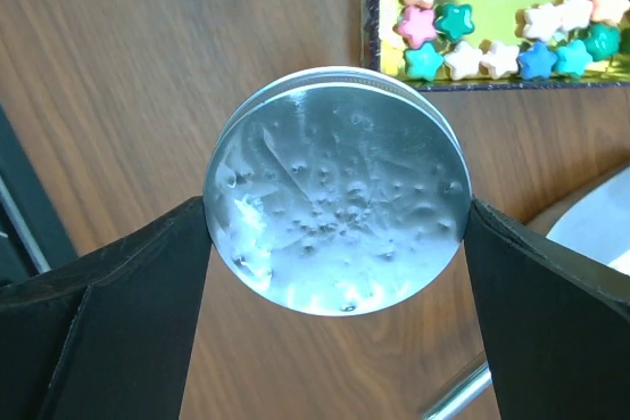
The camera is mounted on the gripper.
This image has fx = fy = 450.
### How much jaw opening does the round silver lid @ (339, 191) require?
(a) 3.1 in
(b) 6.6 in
a

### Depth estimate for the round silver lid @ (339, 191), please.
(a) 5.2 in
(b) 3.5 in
a

